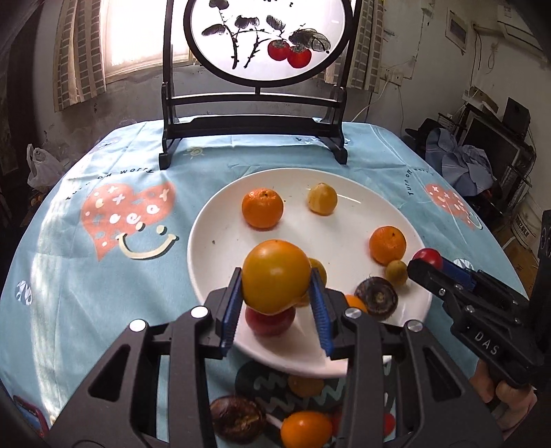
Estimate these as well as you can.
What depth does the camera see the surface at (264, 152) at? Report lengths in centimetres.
About 38.6 centimetres.

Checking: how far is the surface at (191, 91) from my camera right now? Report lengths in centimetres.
It's about 81.0 centimetres away.

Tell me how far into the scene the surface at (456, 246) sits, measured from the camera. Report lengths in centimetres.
It's about 23.8 centimetres away.

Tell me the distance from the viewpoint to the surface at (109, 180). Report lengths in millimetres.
I'd estimate 275 millimetres.

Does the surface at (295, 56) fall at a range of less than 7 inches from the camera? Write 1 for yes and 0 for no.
0

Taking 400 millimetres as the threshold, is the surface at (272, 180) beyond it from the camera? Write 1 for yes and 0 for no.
0

